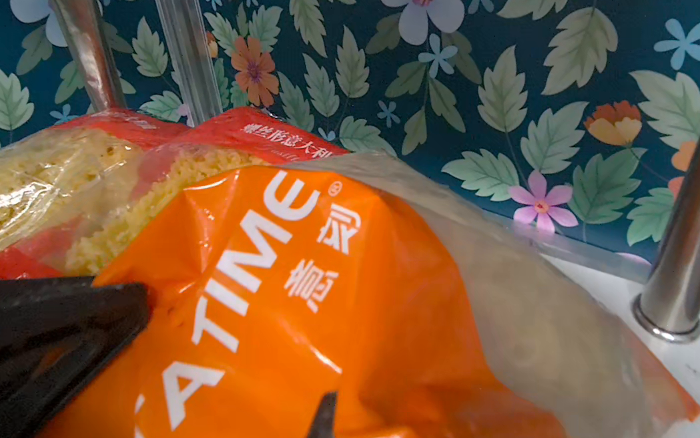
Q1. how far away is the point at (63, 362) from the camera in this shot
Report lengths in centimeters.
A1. Estimated at 12cm.

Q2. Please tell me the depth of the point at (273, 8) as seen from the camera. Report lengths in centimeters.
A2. 49cm, roughly.

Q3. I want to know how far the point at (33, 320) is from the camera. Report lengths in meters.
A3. 0.11m, roughly.

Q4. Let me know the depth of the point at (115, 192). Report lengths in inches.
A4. It's about 11in away.

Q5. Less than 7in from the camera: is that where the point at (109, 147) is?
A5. no

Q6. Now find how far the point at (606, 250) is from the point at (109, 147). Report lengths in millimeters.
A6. Straight line: 399mm.

